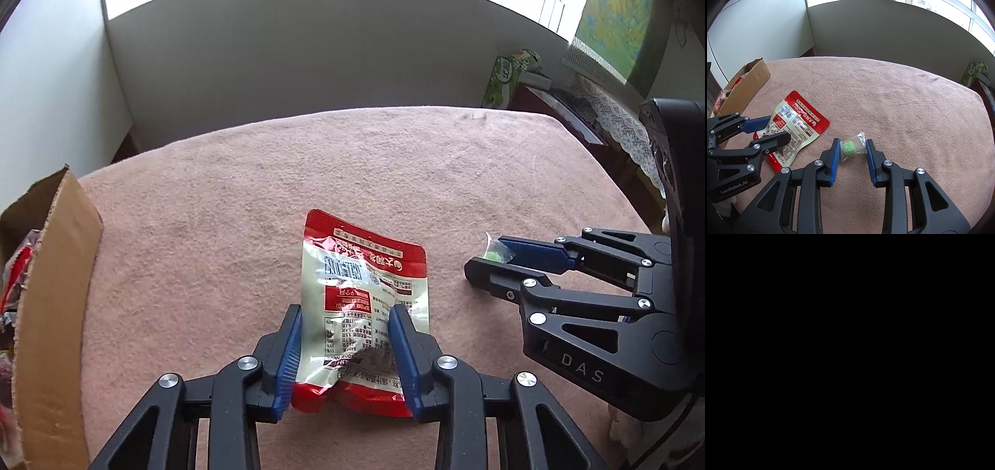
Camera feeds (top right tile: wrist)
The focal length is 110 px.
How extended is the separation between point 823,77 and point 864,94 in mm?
94

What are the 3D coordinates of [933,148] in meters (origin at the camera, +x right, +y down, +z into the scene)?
(0.108, 0.046, 0.111)

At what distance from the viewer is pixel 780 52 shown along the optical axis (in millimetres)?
438

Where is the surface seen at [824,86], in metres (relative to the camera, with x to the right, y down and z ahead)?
(-0.048, -0.049, 0.190)

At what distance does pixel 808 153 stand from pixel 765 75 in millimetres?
262

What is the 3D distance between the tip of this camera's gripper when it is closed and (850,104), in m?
0.059

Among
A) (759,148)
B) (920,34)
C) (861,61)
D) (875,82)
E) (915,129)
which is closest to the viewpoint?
(759,148)

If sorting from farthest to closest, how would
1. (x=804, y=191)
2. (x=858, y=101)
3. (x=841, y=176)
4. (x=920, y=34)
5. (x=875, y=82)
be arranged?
1. (x=920, y=34)
2. (x=875, y=82)
3. (x=858, y=101)
4. (x=841, y=176)
5. (x=804, y=191)

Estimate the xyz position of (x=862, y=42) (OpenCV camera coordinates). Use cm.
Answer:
(6.7, -43.9, 58.1)

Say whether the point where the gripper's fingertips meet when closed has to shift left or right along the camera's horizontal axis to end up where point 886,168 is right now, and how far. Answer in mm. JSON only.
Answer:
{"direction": "right", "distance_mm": 25}

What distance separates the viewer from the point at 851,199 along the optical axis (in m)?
0.090

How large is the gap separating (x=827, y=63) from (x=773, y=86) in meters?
0.141

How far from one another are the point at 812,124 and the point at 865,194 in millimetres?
105

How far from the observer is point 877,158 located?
8.6cm

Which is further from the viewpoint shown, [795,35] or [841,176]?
[795,35]

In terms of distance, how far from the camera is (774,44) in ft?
1.250

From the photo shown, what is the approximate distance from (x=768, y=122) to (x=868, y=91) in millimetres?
160

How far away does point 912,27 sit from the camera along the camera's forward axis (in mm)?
394

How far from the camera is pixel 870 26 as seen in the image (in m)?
0.481

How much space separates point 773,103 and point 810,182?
19.0 cm

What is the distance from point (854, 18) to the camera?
0.461 meters

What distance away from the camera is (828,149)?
4.98 inches

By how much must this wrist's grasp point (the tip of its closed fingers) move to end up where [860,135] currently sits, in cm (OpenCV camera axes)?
(0.9, -1.1, -0.2)

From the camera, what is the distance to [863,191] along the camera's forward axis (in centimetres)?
9.4

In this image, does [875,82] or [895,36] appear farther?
[895,36]

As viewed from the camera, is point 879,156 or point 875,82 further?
point 875,82

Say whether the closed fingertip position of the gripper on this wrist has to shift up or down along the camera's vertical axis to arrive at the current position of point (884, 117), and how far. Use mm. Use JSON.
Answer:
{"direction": "up", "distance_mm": 31}
